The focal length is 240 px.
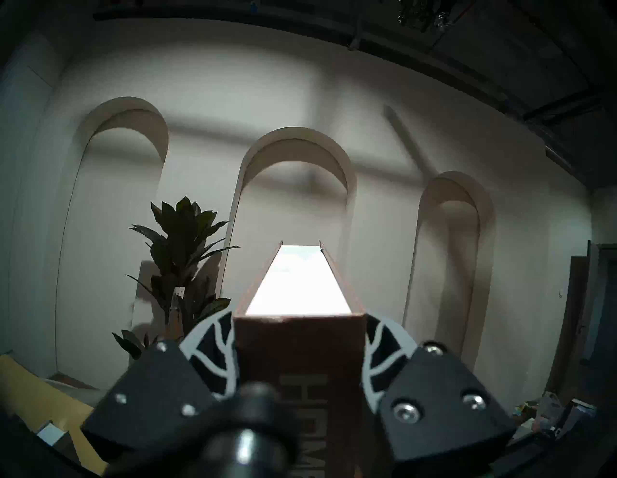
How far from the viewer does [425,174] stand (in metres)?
1.686

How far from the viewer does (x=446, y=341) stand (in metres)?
1.844

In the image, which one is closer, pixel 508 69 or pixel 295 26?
pixel 295 26

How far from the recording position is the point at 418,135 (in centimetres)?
169.8

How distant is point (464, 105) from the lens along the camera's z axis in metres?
1.790

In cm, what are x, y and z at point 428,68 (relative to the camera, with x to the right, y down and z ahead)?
(109.2, -146.0, 177.0)

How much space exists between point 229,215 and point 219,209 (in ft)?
0.237

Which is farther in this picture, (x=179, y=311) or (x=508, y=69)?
(x=508, y=69)

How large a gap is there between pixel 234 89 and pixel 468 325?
263.2 cm

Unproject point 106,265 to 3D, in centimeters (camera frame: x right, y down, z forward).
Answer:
(-138.8, 19.8, 148.8)

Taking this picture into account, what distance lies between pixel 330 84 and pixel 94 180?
1.887 metres

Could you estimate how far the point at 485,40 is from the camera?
2.535m

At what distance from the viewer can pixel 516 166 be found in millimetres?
1847

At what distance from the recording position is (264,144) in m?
1.665

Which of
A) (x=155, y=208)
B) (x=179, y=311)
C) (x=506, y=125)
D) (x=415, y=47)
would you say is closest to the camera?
(x=155, y=208)

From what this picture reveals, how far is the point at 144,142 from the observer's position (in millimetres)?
1582

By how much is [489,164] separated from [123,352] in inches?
127.68

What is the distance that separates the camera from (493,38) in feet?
8.028

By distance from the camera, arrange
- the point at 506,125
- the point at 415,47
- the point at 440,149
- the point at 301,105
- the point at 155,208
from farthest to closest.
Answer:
1. the point at 415,47
2. the point at 506,125
3. the point at 440,149
4. the point at 301,105
5. the point at 155,208

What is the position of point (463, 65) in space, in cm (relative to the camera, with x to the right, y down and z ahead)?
(261.8, -278.3, 312.7)

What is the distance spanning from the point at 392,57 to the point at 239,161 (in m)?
1.564

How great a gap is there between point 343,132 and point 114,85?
171.3 centimetres
